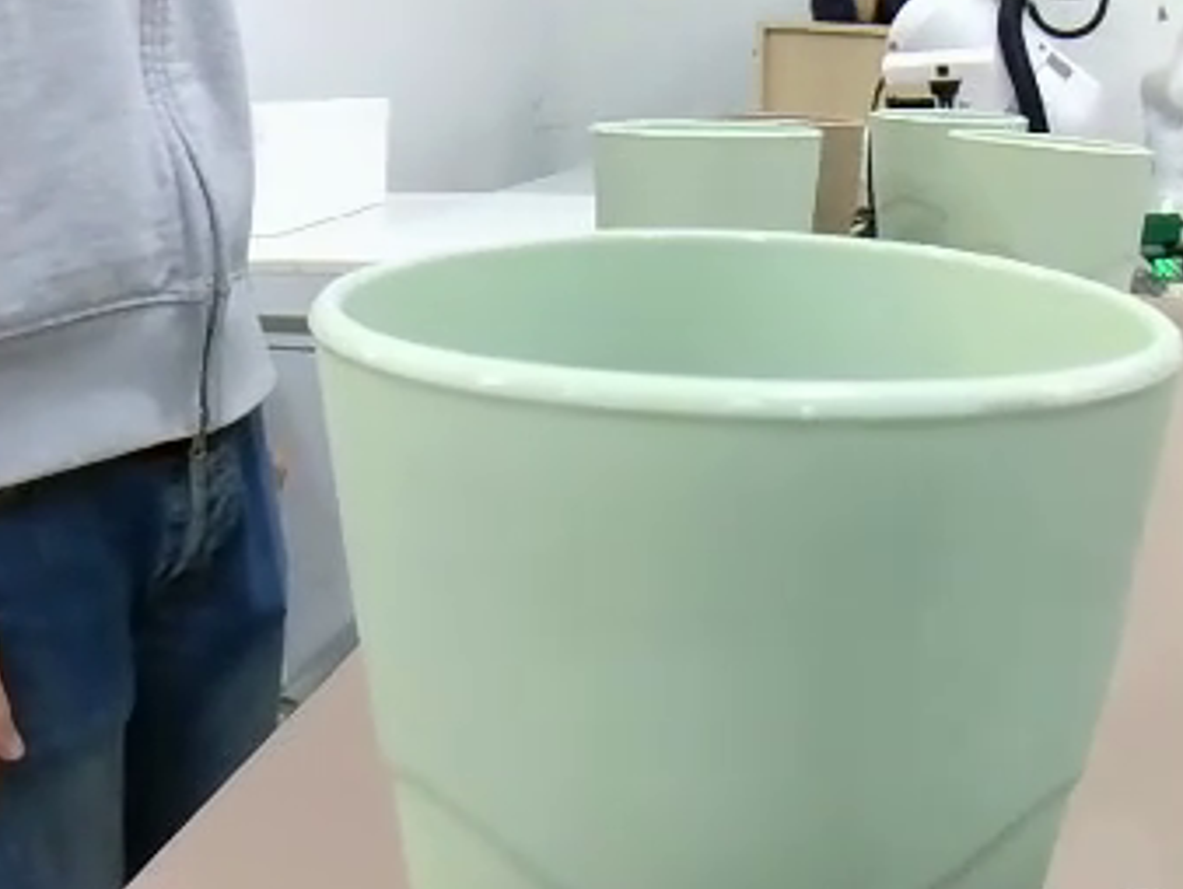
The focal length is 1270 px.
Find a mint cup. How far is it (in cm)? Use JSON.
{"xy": [747, 526], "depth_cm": 8.5}
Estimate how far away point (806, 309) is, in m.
0.150
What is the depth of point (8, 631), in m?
0.586
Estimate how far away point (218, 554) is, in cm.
71.8
